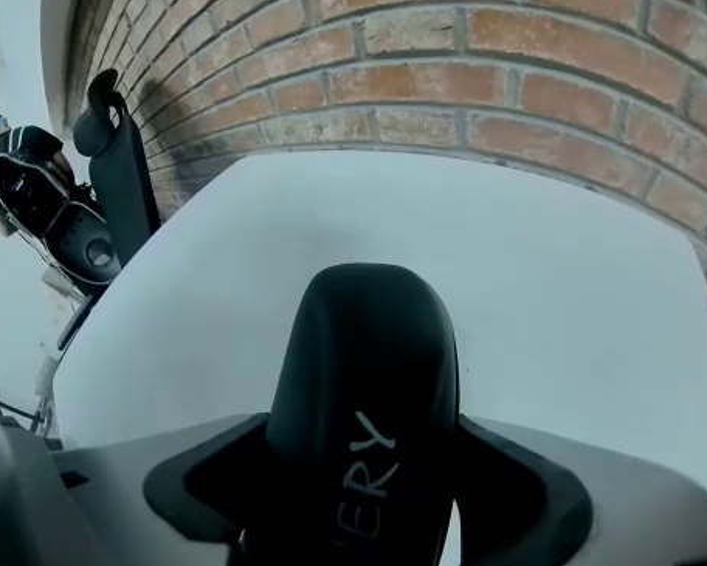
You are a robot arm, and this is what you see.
**Question:** Depth comparison between point [566, 388] and point [306, 264]: which is farther?
**Answer:** point [306, 264]

**Question:** Where along the depth axis is point [408, 227], counting from the camera? Roughly is fine. Spell it out.
**Answer:** twenty-three centimetres

**Question:** Depth of point [202, 355] from the viewer? Roughly is fine. Spell it out.
**Answer:** eighteen centimetres

**Question:** What's the additional depth of point [245, 197] compared with point [251, 225]? Roughly is fine. Spell it out.
**Answer:** six centimetres

**Question:** I want to know how far point [566, 388] is from point [251, 225]. Roughly is fine. Spell it out.
**Answer:** thirty-five centimetres

**Question:** How far apart, point to point, are point [179, 242] and point [408, 227]? Roughly is fine. Spell it out.
**Answer:** thirty-four centimetres

